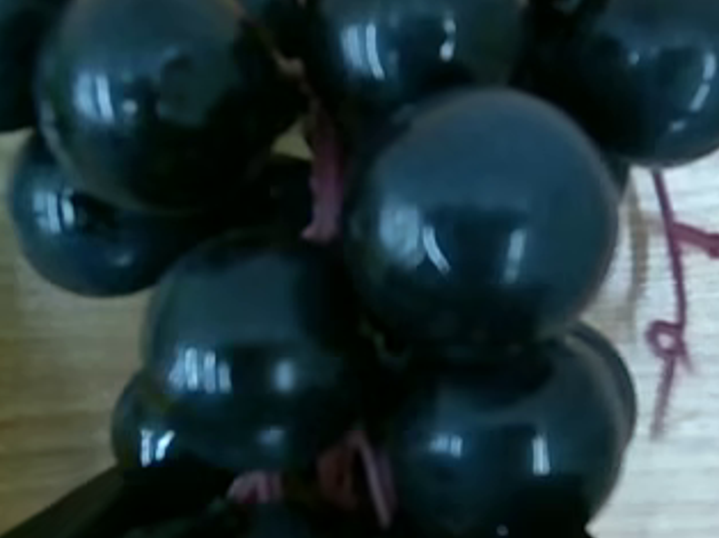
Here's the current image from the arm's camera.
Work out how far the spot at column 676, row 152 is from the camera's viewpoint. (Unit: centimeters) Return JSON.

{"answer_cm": 8.8}

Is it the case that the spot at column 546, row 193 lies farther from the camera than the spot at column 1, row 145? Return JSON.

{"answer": false}

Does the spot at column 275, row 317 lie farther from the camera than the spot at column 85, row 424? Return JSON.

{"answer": false}

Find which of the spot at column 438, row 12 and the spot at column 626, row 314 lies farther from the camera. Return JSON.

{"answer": "spot at column 626, row 314"}

